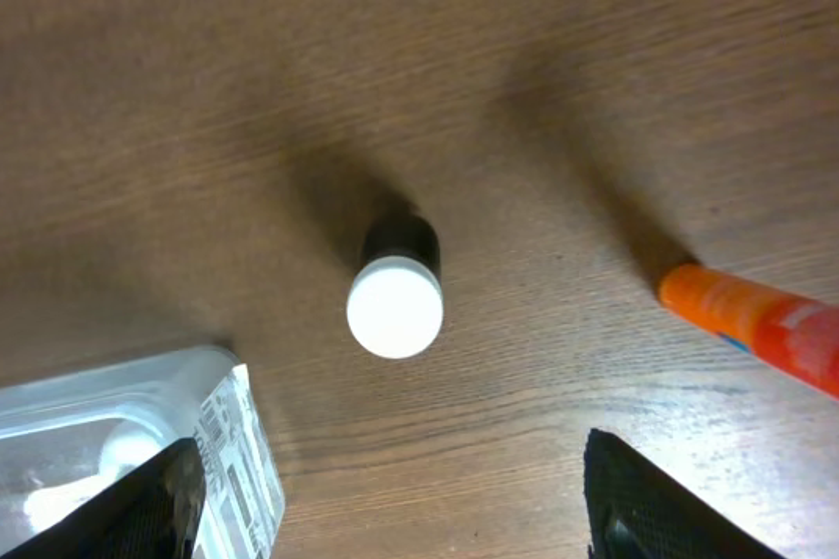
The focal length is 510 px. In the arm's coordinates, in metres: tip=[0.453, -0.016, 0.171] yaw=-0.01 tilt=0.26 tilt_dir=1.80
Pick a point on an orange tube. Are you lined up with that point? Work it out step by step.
Orange tube: pixel (814, 339)
Where the gripper would land: (388, 354)
Offset right in the image ≈ 0.139 m
Offset up in the image ≈ 0.003 m
Image right, in the arm's axes = (cos(yaw), sin(yaw)) = (cos(-0.01), sin(-0.01)) = (1.000, -0.010)
Image up, in the arm's axes = (-sin(yaw), cos(yaw)) = (0.010, 1.000)
Move = offset right × image right + offset up × image up = 0.139 × (1.000, -0.010) + 0.003 × (0.010, 1.000) = (0.139, 0.002) m
Target = tip + move = (0.453, -0.016) + (0.139, 0.002) = (0.592, -0.014) m
Distance to move = √(0.139² + 0.002²) = 0.139 m
Lined up (within 0.02 m)? 0.139 ≥ 0.02, so no
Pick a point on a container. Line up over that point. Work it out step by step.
Container: pixel (0, 456)
Where the gripper would land: (388, 354)
Offset right in the image ≈ -0.241 m
Offset up in the image ≈ -0.108 m
Image right, in the arm's axes = (cos(yaw), sin(yaw)) = (cos(-0.01), sin(-0.01)) = (1.000, -0.010)
Image up, in the arm's axes = (-sin(yaw), cos(yaw)) = (0.010, 1.000)
Move = offset right × image right + offset up × image up = -0.241 × (1.000, -0.010) + (-0.108) × (0.010, 1.000) = (-0.242, -0.106) m
Target = tip + move = (0.453, -0.016) + (-0.242, -0.106) = (0.211, -0.122) m
Distance to move = √((-0.242)² + (-0.106)²) = 0.264 m
Lined up before the move (within 0.02 m)? 0.264 ≥ 0.02, so no
